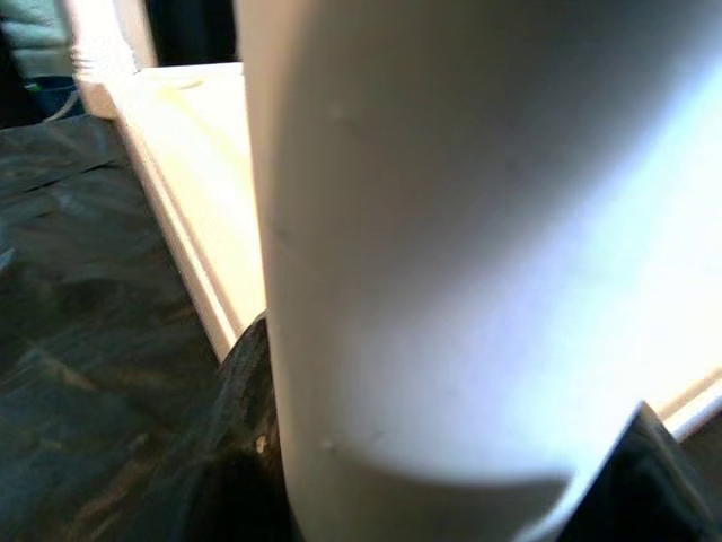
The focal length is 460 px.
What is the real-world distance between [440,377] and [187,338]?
6.37 inches

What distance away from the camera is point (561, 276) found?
0.05 meters

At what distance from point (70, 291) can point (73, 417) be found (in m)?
0.08

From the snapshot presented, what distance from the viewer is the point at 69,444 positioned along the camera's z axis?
15.0 centimetres

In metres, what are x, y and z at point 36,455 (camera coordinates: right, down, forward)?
(-0.105, 0.062, 0.146)

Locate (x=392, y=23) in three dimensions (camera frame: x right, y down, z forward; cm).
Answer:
(0.3, -2.1, 3.9)

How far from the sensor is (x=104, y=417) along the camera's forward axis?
15.9cm

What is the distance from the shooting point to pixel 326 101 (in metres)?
0.04

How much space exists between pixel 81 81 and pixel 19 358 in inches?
10.97

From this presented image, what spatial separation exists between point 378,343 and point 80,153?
1.194 ft

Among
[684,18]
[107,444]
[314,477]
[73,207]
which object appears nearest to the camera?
[684,18]

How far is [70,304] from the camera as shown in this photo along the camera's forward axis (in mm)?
206

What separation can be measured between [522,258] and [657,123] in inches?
0.66

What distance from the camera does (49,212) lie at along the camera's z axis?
0.886ft

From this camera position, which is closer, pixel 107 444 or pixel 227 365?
pixel 227 365

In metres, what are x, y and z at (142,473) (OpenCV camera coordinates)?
(-0.070, 0.067, 0.145)

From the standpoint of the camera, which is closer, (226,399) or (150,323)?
(226,399)

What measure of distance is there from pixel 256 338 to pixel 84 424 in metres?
0.13

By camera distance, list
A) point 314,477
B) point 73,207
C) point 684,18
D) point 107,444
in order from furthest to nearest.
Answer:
point 73,207 > point 107,444 > point 314,477 > point 684,18

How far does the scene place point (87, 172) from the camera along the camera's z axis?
1.031 ft

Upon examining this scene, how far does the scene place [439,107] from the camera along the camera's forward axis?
4.4cm

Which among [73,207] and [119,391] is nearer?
[119,391]

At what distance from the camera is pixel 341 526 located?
0.199 ft
